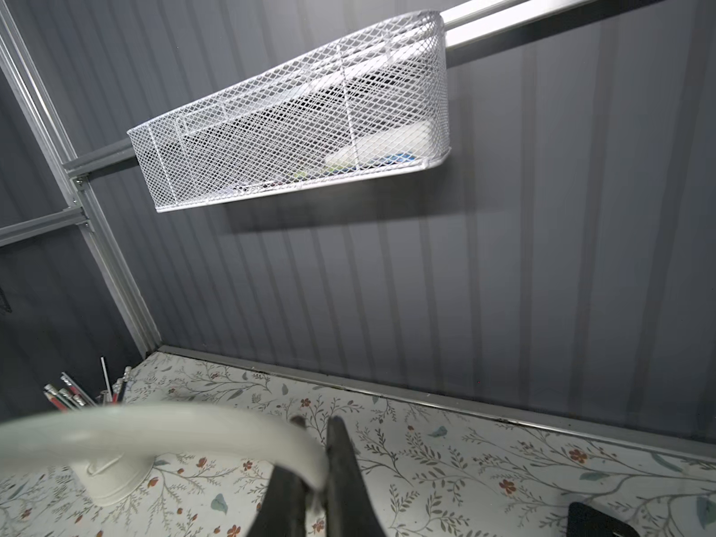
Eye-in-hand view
Tell me if the point at x=122, y=258 is farther away than the point at x=419, y=467. True or false? -> True
For this image, determine the depth of the point at x=343, y=323. Report lengths in cm. Tell me briefly. -> About 53.2 cm from the camera.
In terms of distance to the camera, which is greater: the point at x=393, y=163 or the point at x=649, y=419? Answer in a sentence. -> It's the point at x=649, y=419.
What's the range from the camera to the point at x=171, y=162? Report lengths in cm. Tell me briefly. -> Somewhere near 35.6 cm.
The point at x=251, y=23 — depth? Report lengths in cm. Answer in a sentence. -> It's roughly 38.2 cm from the lens.
